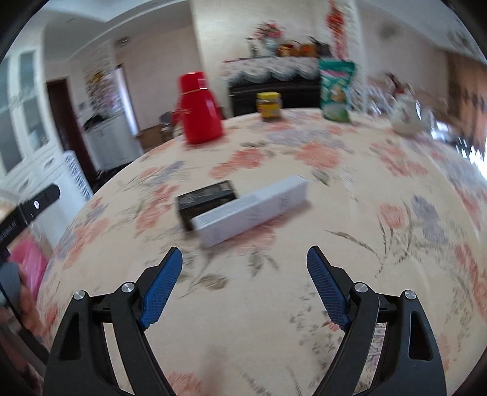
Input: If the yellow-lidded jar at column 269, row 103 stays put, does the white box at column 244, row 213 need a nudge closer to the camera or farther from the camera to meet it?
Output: farther
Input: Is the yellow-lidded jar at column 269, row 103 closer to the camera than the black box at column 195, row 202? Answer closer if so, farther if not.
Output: farther
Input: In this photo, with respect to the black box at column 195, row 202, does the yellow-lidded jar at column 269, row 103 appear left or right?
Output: right
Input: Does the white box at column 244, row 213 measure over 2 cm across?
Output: yes
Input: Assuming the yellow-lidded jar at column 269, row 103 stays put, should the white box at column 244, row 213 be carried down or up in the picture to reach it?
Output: up
